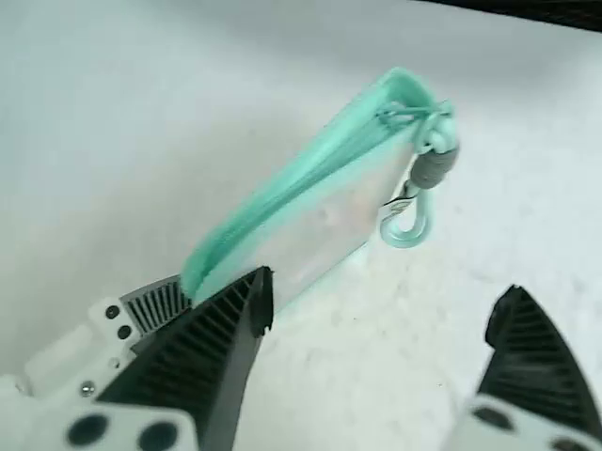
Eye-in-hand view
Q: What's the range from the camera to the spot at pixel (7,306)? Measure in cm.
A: around 39.2 cm
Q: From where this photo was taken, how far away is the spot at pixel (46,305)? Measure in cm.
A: around 38.6 cm
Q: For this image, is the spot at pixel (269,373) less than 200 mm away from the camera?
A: no
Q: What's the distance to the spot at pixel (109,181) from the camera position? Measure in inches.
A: around 16.7 in
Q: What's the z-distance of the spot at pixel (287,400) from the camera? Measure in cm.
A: around 32.4 cm
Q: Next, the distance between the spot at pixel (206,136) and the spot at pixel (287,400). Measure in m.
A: around 0.260 m
